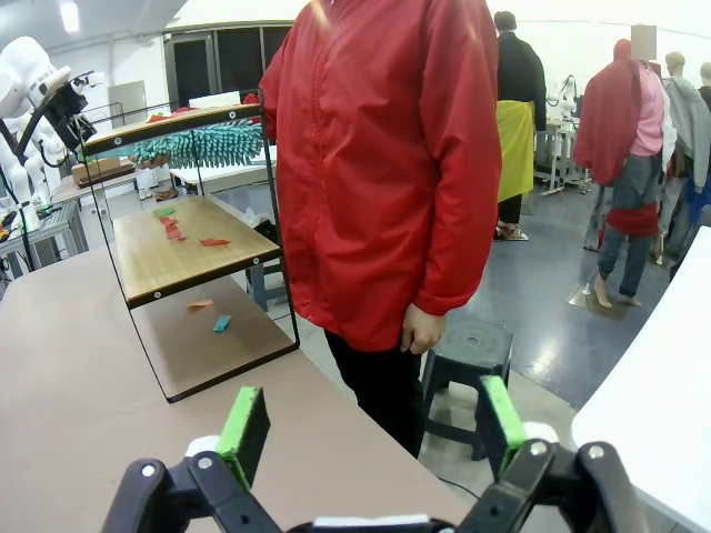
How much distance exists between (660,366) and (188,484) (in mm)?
625

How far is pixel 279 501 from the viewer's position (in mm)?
355

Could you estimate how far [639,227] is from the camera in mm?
1721

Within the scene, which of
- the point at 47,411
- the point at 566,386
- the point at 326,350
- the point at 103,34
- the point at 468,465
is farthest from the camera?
the point at 103,34

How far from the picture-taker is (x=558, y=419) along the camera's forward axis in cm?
138.2

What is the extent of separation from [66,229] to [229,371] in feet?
6.761

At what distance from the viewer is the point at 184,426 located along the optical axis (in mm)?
442

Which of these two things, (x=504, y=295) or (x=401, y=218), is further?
(x=504, y=295)

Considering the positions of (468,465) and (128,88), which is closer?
(468,465)

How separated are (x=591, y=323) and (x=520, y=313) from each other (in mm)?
413

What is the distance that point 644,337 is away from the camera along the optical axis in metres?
0.530

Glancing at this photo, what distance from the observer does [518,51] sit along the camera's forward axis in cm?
232.2

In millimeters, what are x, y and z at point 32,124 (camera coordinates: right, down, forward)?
(-636, -301, 558)

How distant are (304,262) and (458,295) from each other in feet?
0.972

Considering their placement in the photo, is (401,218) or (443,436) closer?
(401,218)

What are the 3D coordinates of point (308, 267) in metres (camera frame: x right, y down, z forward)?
(-0.091, -0.021, 0.757)

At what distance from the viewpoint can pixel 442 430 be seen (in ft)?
4.294

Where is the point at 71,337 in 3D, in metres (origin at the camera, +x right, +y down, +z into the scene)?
(-0.541, 0.113, 0.621)

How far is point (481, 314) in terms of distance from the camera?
2.095 meters

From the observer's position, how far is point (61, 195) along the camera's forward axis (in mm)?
1878

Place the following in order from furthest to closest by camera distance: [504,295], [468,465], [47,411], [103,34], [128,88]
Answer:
[128,88] → [103,34] → [504,295] → [468,465] → [47,411]

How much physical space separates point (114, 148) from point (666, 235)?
334.2 centimetres

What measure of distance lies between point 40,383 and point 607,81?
239.9 cm
